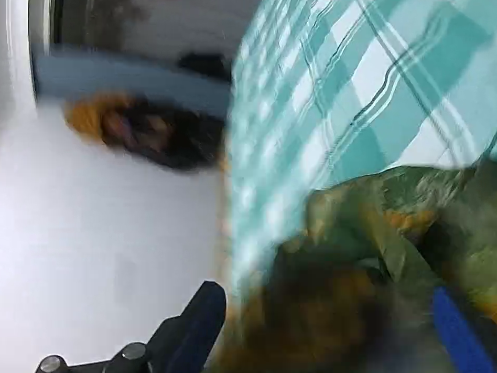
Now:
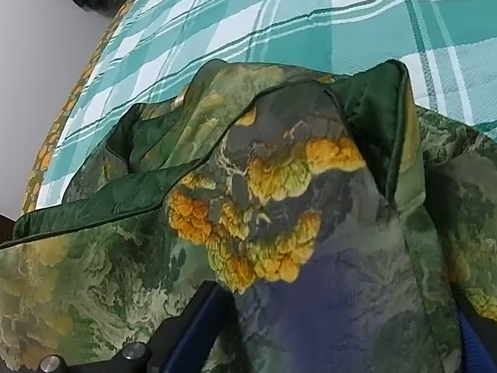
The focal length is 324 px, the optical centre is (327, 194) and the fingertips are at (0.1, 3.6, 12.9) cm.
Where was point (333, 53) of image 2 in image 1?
[382, 149]
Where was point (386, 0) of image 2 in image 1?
[390, 81]
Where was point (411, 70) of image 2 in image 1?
[425, 137]
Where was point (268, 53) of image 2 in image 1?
[344, 169]
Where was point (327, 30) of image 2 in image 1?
[369, 130]
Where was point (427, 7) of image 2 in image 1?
[416, 70]
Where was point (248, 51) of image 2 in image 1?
[332, 173]
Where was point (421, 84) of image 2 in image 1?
[437, 144]
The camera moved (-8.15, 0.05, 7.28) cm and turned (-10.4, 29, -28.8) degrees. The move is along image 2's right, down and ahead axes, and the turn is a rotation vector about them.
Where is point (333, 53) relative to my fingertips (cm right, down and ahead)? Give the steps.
In image 1: (382, 149)
Lens distortion: small
With the camera's turn undone = (382, 149) rotated by (10.4, -29, 28.8) degrees = (251, 78)
Shift in x = 251 - 333 = -82 px
Pixels from centre = 251 - 327 = -76 px
Depth = (focal length * move right - pixels from centre * move ahead) / shift = (324 * (-8.15) - (-76) * 7.28) / (-82) = (-2640.6 - (-553.28)) / (-82) = -2087.32 / (-82) = 25.5 cm
Right of the camera ~ 0.6 cm
Down from the camera ~ -11.9 cm
From the fingertips = (right, down, depth) - fingertips = (0.6, -11.9, 25.5) - (0.1, 3.6, 12.9) = (0.5, -15.5, 12.6) cm
Would closing now pinch that exact spot? no
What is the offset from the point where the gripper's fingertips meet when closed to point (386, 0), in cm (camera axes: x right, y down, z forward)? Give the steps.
In image 1: (390, 81)
Lens distortion: large, but it has little effect on this depth
With the camera's turn undone = (390, 81) rotated by (10.4, -29, 28.8) degrees = (294, 20)
Shift in x = 294 - 386 = -92 px
Pixels from centre = 294 - 327 = -33 px
Depth = (focal length * move right - pixels from centre * move ahead) / shift = (324 * (-8.15) - (-33) * 7.28) / (-92) = (-2640.6 - (-240.24)) / (-92) = -2400.36 / (-92) = 26.1 cm
Right of the camera ~ 5.6 cm
Down from the camera ~ -18.3 cm
From the fingertips = (right, down, depth) - fingertips = (5.6, -18.3, 26.1) - (0.1, 3.6, 12.9) = (5.5, -21.9, 13.2) cm
Would closing now pinch that exact spot? no
